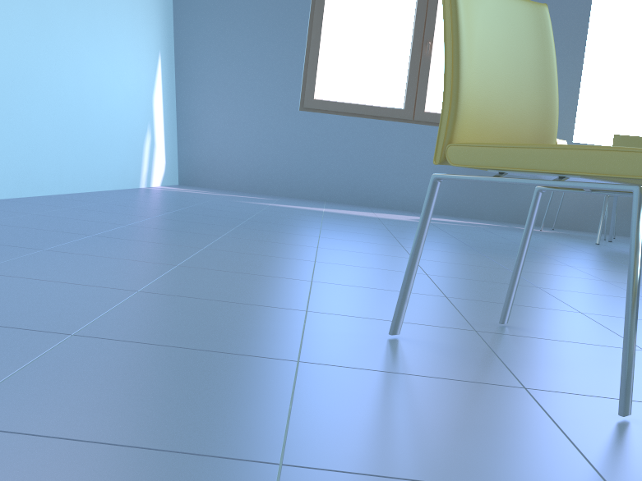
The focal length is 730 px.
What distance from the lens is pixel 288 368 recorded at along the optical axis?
1.09m

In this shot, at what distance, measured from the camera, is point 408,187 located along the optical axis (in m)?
5.93

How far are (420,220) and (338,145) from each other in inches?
183

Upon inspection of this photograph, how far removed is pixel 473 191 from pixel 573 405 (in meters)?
4.97

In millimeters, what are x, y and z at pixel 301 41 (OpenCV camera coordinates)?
(-159, -1608, 5823)

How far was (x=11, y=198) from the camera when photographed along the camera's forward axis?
3.19 metres

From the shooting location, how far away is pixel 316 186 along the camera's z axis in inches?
234

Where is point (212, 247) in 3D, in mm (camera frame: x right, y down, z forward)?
(-349, 22, 2345)

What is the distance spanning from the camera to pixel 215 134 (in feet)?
19.4

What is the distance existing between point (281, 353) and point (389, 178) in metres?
4.85

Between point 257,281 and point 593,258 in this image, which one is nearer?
point 257,281

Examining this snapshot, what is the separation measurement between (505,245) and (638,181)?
2.66m

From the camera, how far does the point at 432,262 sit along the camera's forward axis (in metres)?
2.64

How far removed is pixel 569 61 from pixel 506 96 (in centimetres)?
484

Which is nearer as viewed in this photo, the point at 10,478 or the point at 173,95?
the point at 10,478

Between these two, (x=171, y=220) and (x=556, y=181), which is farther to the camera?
(x=171, y=220)

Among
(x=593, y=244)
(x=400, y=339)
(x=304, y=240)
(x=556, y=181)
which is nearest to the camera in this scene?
(x=556, y=181)

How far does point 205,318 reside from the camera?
135 centimetres

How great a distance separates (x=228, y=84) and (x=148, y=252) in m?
4.01

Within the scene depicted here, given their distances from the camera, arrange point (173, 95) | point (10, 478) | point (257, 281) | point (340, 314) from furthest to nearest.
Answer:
point (173, 95) > point (257, 281) > point (340, 314) > point (10, 478)

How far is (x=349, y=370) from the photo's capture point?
3.67 feet

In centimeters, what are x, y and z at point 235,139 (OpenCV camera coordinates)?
(-70, -82, 591)

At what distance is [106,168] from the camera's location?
14.1 ft
